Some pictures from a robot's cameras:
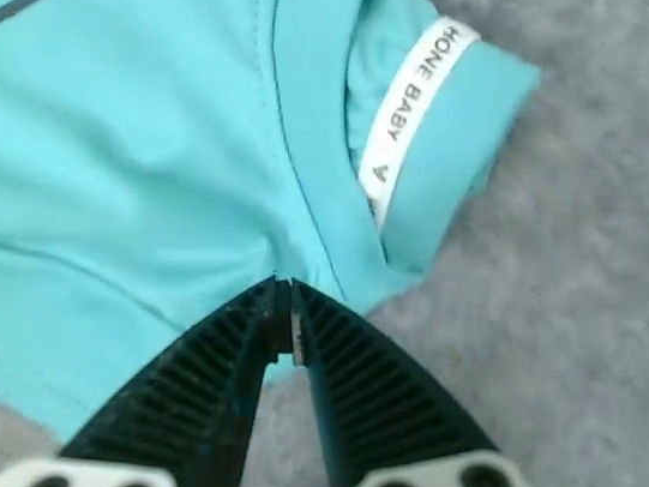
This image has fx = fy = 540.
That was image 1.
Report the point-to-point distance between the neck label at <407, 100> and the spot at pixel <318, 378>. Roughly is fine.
Around 7 cm.
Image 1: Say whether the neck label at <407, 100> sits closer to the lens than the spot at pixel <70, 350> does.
Yes.
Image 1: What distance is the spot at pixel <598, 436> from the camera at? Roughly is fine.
Around 21 cm.
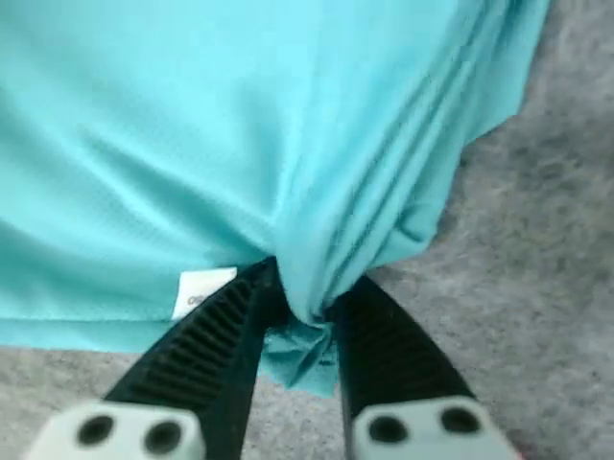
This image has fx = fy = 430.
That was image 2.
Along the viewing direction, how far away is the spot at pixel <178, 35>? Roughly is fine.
Around 10 cm.
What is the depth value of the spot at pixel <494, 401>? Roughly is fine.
Around 14 cm.
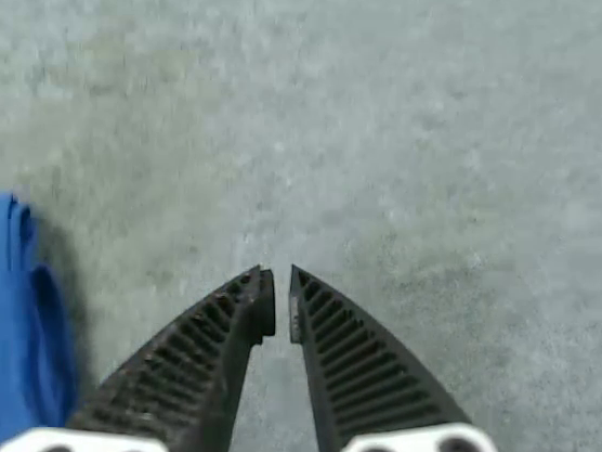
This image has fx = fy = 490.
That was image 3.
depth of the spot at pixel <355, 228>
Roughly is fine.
Around 24 cm.
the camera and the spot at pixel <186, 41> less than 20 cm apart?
No.
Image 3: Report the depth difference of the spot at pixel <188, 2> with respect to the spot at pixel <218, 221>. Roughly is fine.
Around 6 cm.
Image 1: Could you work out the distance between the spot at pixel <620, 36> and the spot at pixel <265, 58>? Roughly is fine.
Around 9 cm.
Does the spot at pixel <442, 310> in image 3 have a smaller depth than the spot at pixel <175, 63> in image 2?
No.
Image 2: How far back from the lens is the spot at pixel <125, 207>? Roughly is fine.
Around 12 cm.
